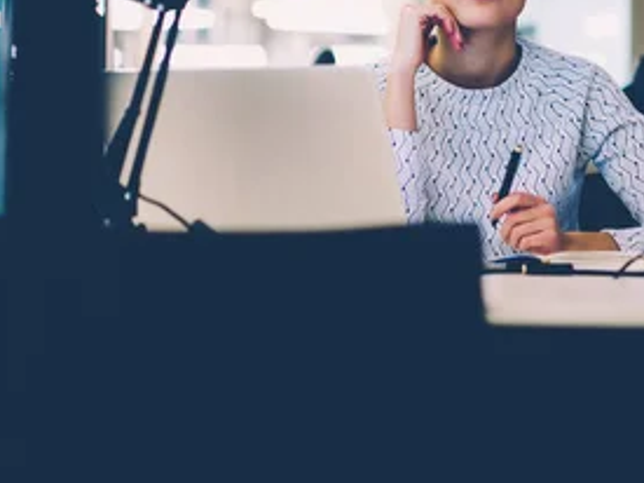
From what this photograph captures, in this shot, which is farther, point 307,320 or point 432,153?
point 432,153

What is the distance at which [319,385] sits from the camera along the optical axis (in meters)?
1.16

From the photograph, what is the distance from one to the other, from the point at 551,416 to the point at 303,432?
467mm

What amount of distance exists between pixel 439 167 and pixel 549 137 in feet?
0.63

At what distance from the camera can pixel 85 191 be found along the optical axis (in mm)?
1027

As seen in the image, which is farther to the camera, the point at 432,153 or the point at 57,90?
the point at 432,153

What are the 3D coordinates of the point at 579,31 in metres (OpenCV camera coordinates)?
(1.69, -1.37, 9.03)

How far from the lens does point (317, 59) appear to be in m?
3.69

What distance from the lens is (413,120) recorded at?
2247 mm

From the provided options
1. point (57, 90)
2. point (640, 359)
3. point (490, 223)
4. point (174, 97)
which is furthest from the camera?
point (490, 223)

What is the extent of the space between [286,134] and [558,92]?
727 mm

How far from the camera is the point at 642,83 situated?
157 inches

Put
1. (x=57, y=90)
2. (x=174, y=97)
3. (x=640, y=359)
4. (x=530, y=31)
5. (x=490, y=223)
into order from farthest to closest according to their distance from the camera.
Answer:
(x=530, y=31)
(x=490, y=223)
(x=174, y=97)
(x=640, y=359)
(x=57, y=90)

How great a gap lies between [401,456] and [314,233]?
9.2 inches

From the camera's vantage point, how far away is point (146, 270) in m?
1.11

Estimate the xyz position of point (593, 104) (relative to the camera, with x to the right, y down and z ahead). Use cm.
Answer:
(47, -23, 237)

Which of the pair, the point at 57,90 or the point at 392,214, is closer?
the point at 57,90

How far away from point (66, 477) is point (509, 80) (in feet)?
4.54

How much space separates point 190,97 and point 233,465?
78cm

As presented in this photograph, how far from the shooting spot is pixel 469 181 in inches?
90.8

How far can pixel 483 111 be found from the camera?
2.34m

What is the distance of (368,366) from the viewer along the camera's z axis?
116cm

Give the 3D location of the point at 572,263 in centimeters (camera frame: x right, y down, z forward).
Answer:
(37, 3, 205)
